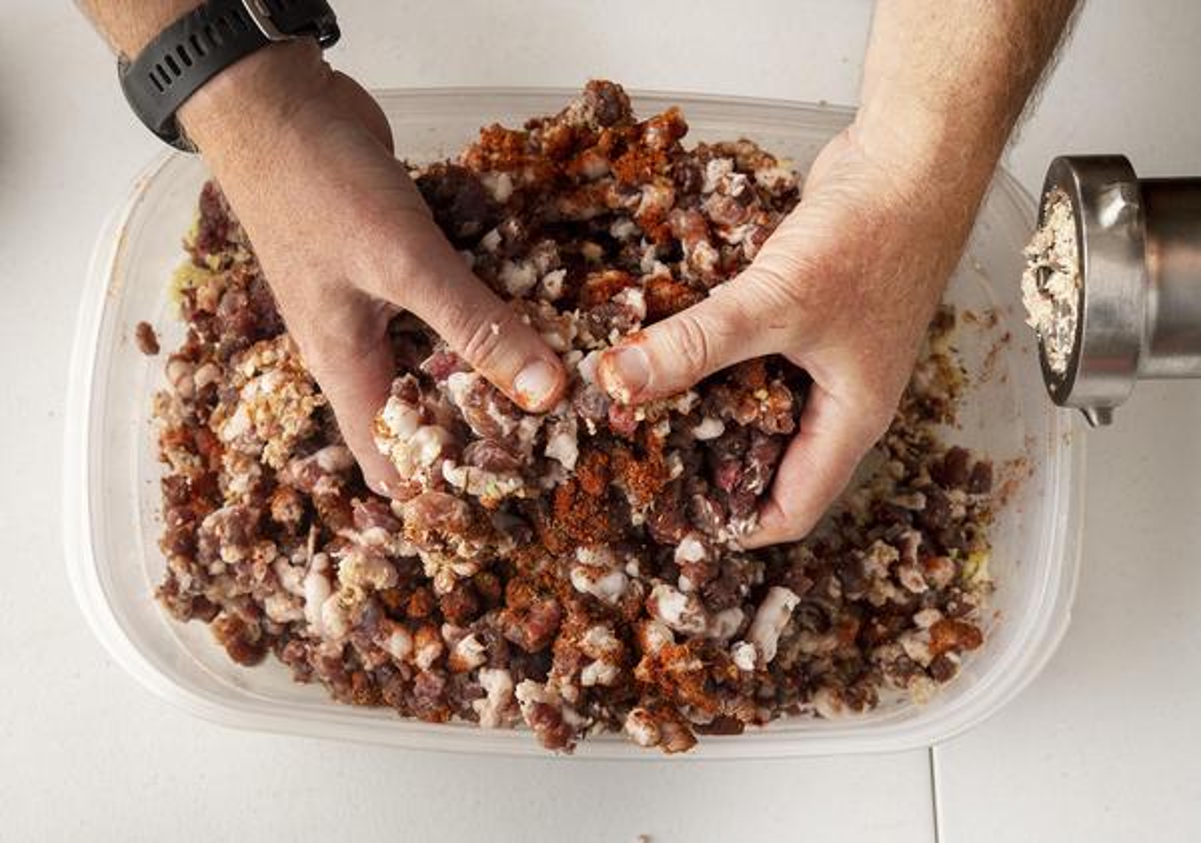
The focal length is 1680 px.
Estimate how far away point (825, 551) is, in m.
0.654
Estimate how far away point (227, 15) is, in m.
0.555
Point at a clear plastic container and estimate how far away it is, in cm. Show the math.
Location: (305, 707)
Endpoints: (73, 451), (1081, 475)
Span in the image = sqrt((1081 - 73)^2 + (475 - 451)^2) = 1008 px
Physical span: about 40.5 cm
Depth = focal length * physical span / span in the image = 1680 * 40.5 / 1008 = 67.5 cm
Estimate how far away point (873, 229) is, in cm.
56.4
